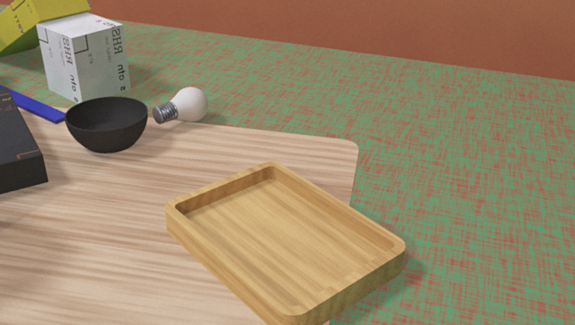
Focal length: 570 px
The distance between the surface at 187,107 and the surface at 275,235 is 6.0in.
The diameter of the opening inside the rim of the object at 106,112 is 2.1in.
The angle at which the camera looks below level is 30°.
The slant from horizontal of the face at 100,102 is 83°.
